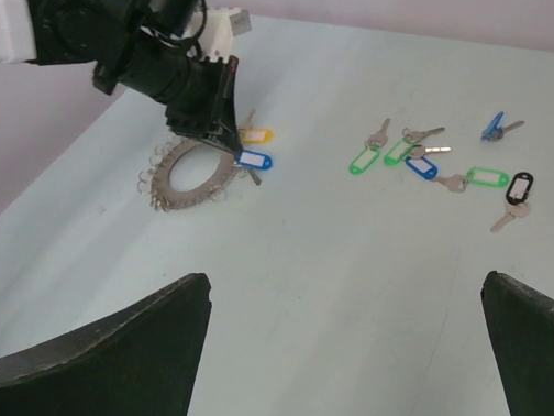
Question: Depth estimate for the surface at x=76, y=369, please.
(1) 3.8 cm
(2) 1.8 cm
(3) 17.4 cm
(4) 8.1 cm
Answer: (4)

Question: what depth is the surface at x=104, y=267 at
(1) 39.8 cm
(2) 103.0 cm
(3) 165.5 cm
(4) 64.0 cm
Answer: (4)

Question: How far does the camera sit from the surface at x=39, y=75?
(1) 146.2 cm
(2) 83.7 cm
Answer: (2)

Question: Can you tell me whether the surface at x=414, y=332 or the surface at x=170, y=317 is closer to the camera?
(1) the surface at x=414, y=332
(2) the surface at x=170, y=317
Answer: (2)

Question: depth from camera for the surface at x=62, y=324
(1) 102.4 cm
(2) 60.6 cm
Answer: (2)

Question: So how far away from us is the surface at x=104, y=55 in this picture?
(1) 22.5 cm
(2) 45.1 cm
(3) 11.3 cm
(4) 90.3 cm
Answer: (2)

